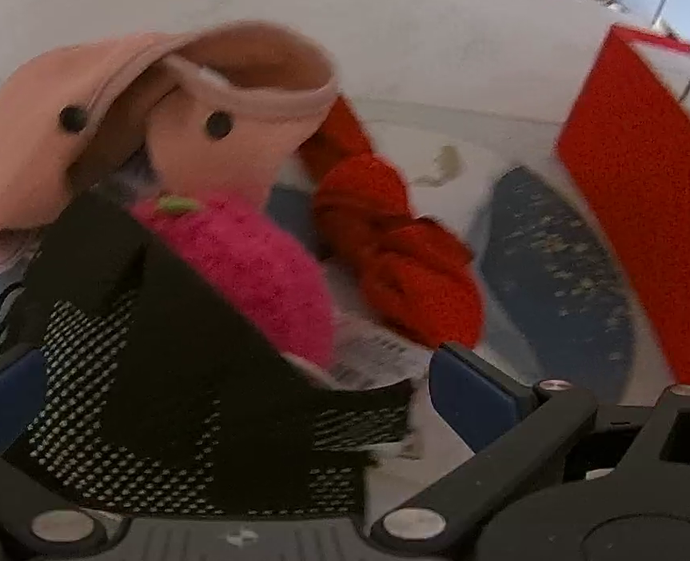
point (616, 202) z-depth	35.4 centimetres
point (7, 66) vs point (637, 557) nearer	Point (637, 557)
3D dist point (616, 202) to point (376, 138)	16.5 centimetres
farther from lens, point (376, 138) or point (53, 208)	Point (376, 138)
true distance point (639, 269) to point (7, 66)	44.7 centimetres
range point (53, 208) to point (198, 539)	21.0 centimetres
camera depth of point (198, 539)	5.9 centimetres
